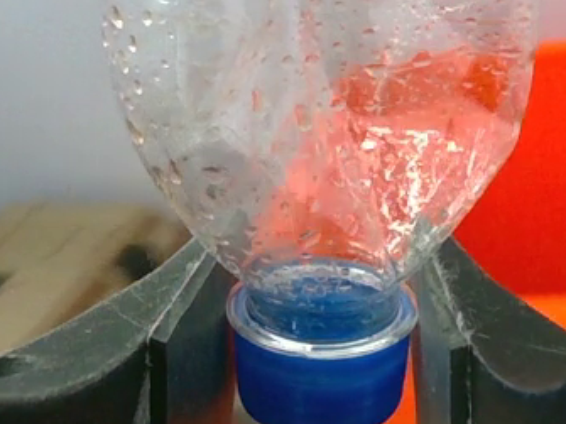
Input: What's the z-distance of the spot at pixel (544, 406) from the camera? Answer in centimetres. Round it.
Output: 5 centimetres.
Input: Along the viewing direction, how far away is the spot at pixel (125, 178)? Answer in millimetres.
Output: 850 millimetres.
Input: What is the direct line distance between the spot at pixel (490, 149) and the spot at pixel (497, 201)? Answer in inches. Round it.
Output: 21 inches.
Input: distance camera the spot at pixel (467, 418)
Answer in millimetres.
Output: 80 millimetres.
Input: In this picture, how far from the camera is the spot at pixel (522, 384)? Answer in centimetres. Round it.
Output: 6 centimetres.
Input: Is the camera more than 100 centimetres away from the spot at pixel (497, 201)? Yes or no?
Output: No.
